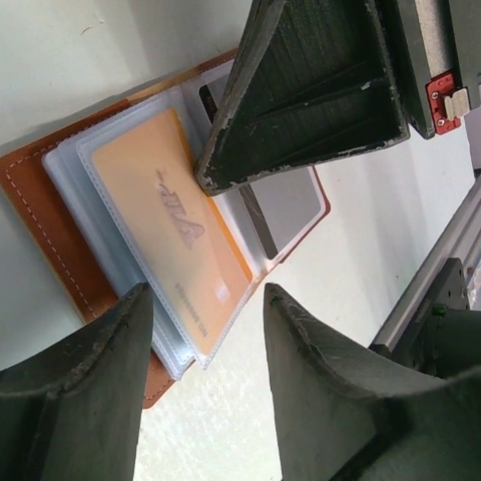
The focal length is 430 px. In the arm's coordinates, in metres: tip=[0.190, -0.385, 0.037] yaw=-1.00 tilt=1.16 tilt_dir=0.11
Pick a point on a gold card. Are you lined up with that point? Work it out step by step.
Gold card: at (186, 246)
Spot straight below the gripper: (173, 292)
Error right in the image ≈ 0.007 m
Error up in the image ≈ 0.018 m
Image right, in the arm's axes = (cos(yaw), sin(yaw)) = (cos(-1.00), sin(-1.00)) = (0.540, -0.841)
Image up, in the arm's axes = (-sin(yaw), cos(yaw)) = (0.841, 0.540)
Move = error right × image right + error up × image up = 0.007 × (0.540, -0.841) + 0.018 × (0.841, 0.540) = (0.019, 0.004) m
Target = tip + move = (0.190, -0.385) + (0.019, 0.004) = (0.209, -0.381) m
Length of the move = √(0.019² + 0.004²) = 0.019 m
Lined up (within 0.02 m)? 0.019 < 0.02, so yes
